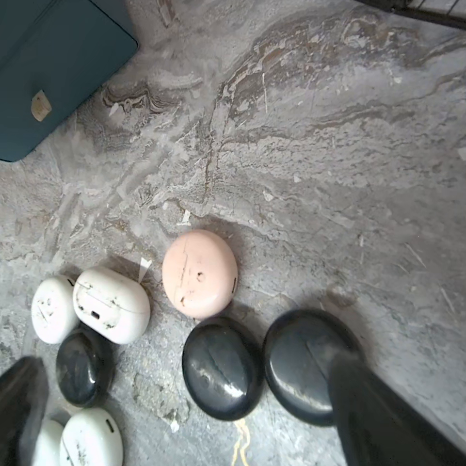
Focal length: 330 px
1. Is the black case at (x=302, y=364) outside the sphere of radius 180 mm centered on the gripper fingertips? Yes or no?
no
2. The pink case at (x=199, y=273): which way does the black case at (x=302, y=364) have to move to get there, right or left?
left
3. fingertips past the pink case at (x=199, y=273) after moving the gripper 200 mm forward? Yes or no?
yes
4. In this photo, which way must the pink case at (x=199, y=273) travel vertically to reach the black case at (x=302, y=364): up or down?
down
